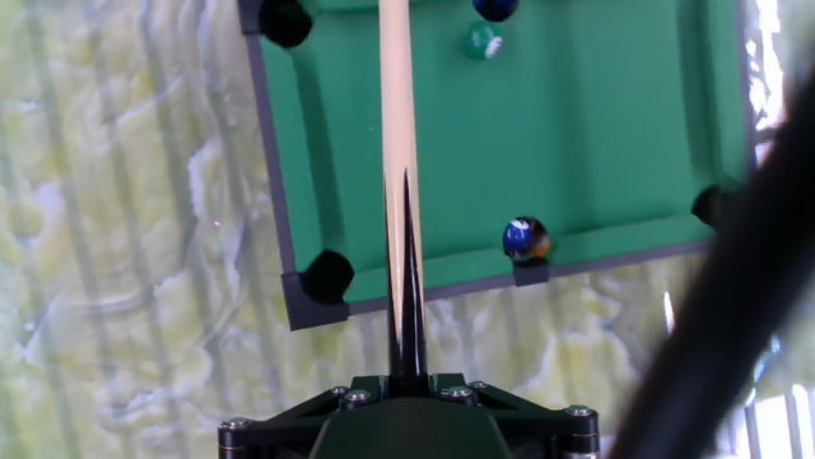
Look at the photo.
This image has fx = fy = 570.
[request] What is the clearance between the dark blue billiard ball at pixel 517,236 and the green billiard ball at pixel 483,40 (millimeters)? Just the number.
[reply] 112
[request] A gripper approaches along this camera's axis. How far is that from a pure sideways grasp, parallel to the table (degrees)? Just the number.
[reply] 83
